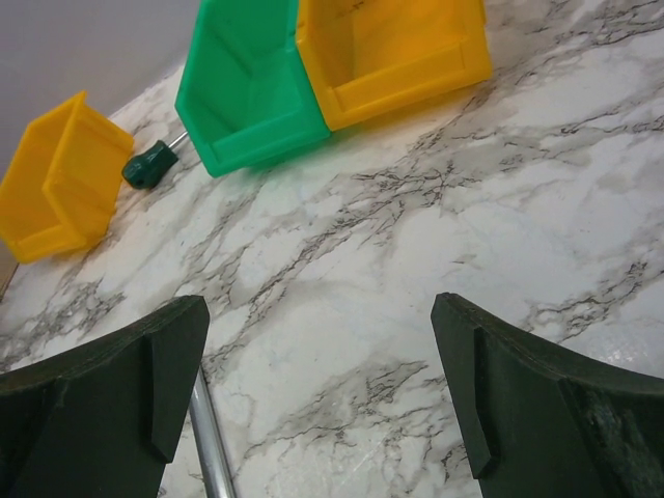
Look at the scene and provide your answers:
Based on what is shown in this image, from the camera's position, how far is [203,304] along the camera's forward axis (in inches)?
5.81

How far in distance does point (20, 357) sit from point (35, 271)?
11.8cm

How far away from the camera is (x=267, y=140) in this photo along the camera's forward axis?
1.086 feet

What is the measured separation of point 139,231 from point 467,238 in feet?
1.132

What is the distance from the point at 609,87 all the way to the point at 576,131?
3.4 cm

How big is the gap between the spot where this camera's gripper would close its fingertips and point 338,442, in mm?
132

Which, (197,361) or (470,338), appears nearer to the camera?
(470,338)

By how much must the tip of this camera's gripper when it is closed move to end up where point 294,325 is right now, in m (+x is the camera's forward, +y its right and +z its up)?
(0.141, -0.023, -0.033)

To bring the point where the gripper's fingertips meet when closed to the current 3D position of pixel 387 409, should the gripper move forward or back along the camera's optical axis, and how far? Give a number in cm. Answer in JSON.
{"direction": "forward", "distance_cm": 8.6}

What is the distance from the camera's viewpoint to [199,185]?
0.416m

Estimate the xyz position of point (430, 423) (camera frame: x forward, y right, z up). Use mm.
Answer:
(221, 52, -94)

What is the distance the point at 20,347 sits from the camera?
45.9cm

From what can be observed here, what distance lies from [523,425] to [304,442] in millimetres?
198

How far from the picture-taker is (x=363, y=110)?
0.297 metres

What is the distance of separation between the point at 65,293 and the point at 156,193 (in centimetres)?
15.5

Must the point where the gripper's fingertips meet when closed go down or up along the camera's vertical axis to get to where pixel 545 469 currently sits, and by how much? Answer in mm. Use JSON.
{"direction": "down", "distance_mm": 20}

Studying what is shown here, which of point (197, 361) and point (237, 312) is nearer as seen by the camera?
point (197, 361)

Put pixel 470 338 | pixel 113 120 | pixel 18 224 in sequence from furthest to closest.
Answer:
pixel 113 120
pixel 18 224
pixel 470 338

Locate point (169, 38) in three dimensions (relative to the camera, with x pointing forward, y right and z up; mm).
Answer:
(546, -224, 288)

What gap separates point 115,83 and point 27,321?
0.342 meters

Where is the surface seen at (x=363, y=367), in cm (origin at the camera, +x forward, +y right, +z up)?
(25.3, 1.8, -7.2)

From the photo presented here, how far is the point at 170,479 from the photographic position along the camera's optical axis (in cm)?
28.8

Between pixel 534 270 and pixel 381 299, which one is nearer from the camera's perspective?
pixel 534 270

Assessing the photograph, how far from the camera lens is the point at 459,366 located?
123 millimetres

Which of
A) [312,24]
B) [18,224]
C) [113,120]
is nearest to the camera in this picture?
[312,24]

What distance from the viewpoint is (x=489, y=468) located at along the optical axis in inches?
3.96

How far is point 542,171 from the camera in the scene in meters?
0.248
